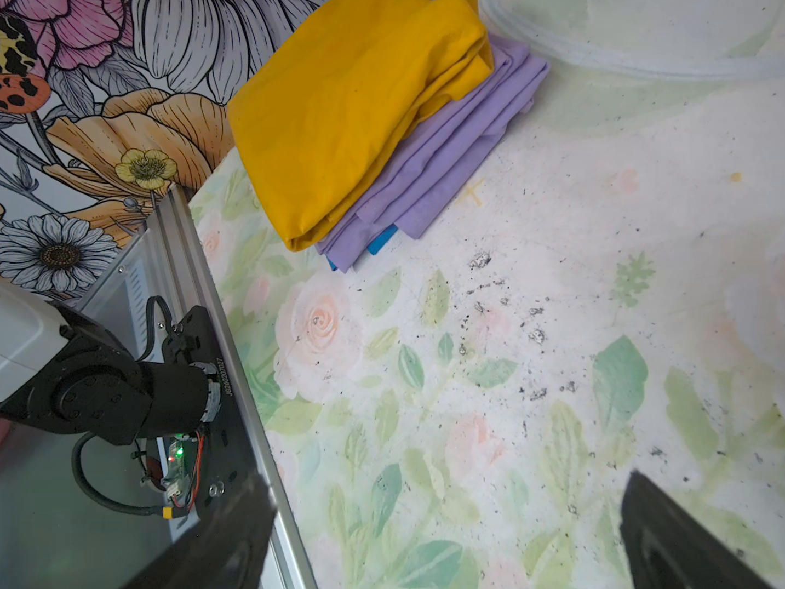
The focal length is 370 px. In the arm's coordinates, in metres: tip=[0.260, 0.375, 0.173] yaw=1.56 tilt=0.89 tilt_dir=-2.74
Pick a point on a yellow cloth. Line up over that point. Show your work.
Yellow cloth: pixel (387, 53)
Spot straight below the gripper: (554, 445)
Offset right in the picture ≈ -0.077 m
Offset up in the picture ≈ 0.248 m
Picture right, in the arm's axes = (cos(yaw), sin(yaw)) = (cos(1.56), sin(1.56)) = (0.011, 1.000)
Picture up, in the arm's axes = (-sin(yaw), cos(yaw)) = (-1.000, 0.011)
Move = offset right × picture right + offset up × picture up = -0.077 × (0.011, 1.000) + 0.248 × (-1.000, 0.011) = (-0.249, -0.074) m
Target = tip + move = (0.260, 0.375) + (-0.249, -0.074) = (0.011, 0.301) m
Distance to move = √((-0.249)² + (-0.074)²) = 0.260 m
Lined up before moving (within 0.02 m)? 0.260 ≥ 0.02, so no
